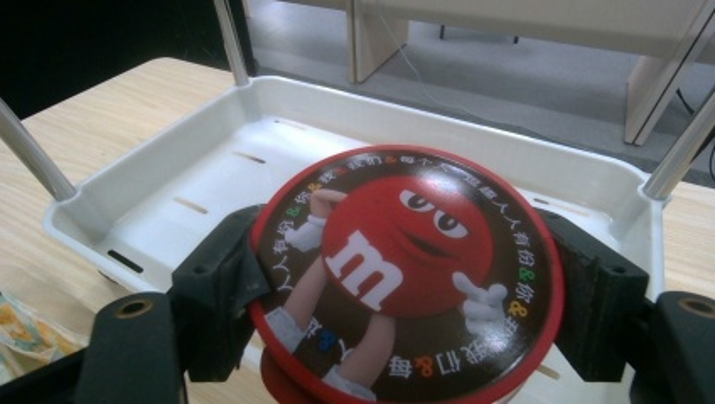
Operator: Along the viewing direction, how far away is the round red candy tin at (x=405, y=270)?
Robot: 76 millimeters
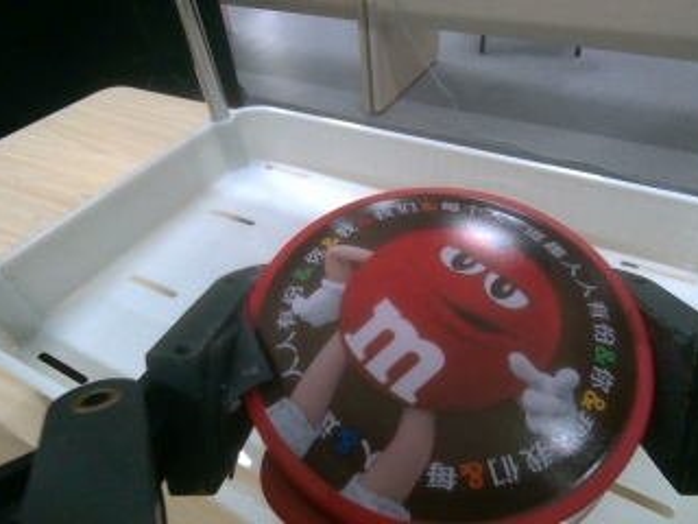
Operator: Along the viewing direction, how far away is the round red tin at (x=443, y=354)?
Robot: 74 millimeters
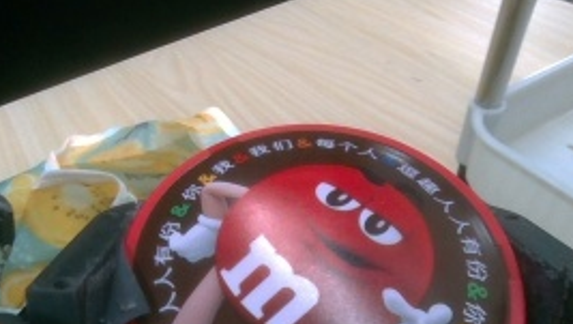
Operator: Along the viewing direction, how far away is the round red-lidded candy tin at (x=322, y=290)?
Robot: 74 millimeters
